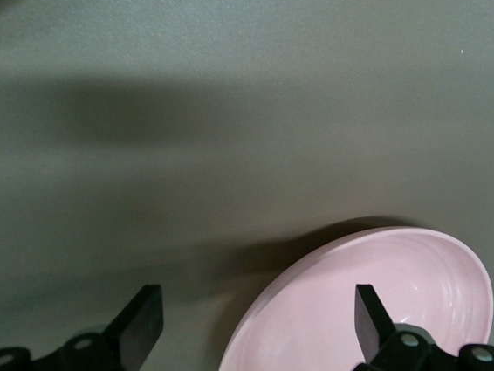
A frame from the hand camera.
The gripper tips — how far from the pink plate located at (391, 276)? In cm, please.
10.5 cm
